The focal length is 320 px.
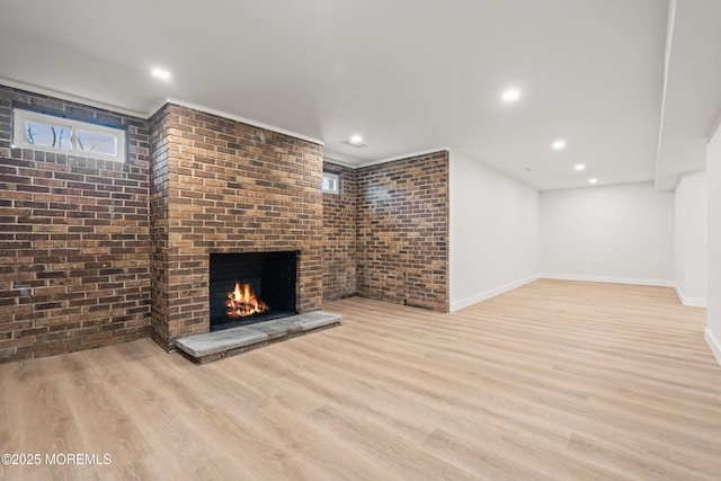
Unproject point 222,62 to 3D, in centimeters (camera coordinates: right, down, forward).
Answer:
(-111, -143, 260)

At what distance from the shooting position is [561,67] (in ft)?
8.55

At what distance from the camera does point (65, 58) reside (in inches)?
98.9

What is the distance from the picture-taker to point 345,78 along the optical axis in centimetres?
284

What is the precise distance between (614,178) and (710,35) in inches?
271

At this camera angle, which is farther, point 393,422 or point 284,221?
point 284,221

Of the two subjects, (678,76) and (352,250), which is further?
(352,250)

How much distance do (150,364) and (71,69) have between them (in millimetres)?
2577

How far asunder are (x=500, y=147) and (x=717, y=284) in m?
2.85

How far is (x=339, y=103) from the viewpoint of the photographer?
11.0 ft

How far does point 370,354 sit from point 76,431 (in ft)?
7.15

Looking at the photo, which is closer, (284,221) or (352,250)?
(284,221)

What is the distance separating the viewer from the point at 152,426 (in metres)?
1.95

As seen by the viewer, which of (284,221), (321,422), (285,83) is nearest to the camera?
(321,422)

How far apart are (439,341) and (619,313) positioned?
336 cm

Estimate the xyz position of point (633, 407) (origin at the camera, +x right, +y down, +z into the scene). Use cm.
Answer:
(185, 113, 220)

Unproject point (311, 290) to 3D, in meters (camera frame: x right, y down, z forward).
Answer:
(-0.68, 0.69, 4.52)

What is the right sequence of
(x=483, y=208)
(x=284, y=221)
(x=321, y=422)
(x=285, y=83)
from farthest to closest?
(x=483, y=208), (x=284, y=221), (x=285, y=83), (x=321, y=422)

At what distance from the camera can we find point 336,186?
5891mm

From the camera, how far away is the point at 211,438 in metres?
1.84

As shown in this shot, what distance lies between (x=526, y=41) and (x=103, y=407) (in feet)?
12.5

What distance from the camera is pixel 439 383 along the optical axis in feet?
8.34

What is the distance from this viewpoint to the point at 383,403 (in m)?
2.23
